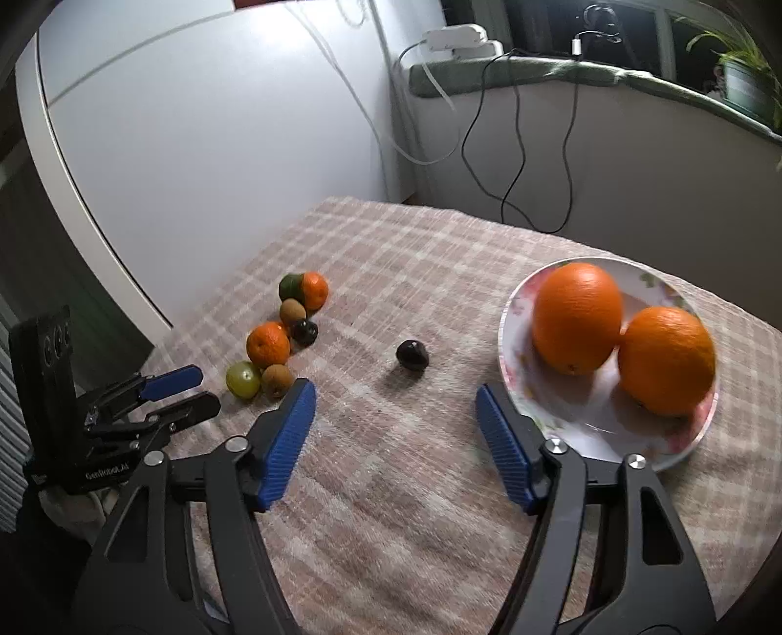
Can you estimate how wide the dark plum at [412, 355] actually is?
0.026 metres

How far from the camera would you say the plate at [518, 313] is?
0.200 metres

